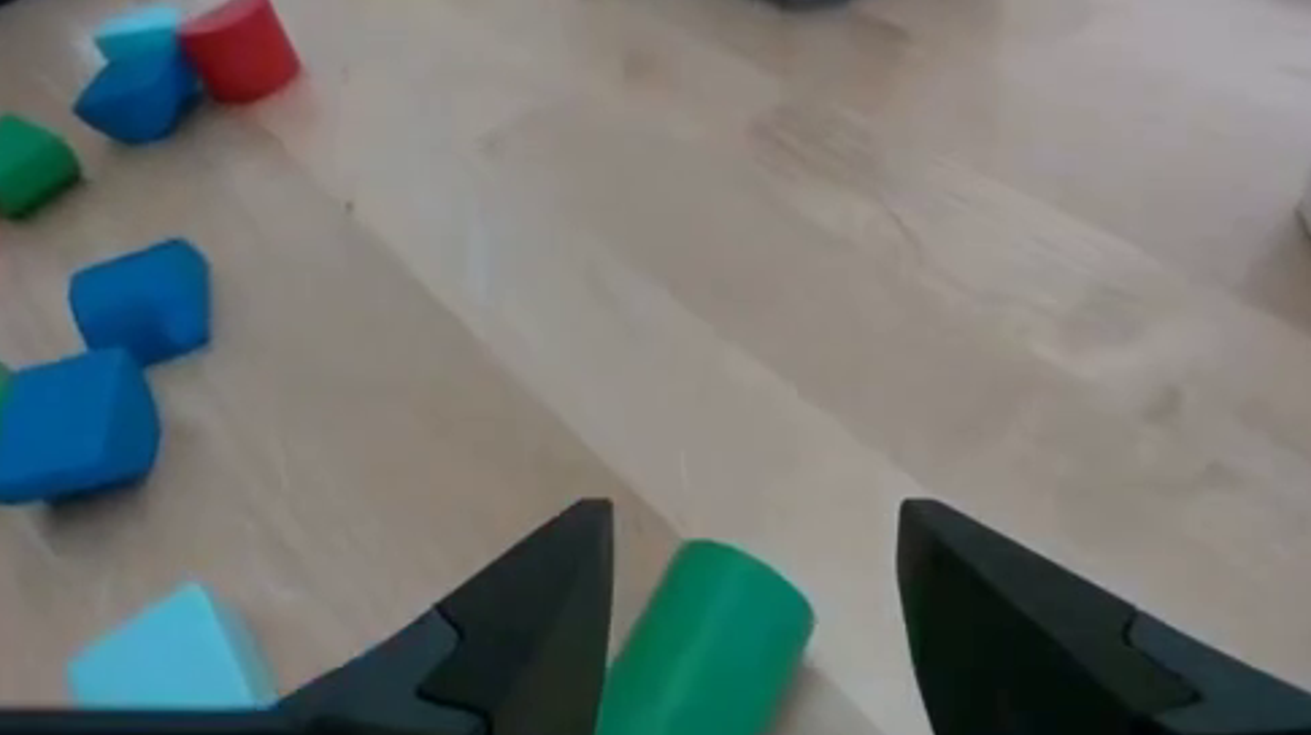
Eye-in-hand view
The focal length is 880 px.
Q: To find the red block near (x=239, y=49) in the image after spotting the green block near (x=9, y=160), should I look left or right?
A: right
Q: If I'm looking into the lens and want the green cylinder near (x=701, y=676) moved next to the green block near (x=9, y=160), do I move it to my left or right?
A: right
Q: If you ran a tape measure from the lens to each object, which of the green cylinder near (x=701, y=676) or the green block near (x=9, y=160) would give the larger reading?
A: the green block
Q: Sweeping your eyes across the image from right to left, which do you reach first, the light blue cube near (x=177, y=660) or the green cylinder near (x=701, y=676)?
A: the green cylinder
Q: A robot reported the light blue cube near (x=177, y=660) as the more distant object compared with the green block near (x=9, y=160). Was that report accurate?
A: no
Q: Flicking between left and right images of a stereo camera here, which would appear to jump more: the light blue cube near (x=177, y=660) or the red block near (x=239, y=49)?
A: the light blue cube
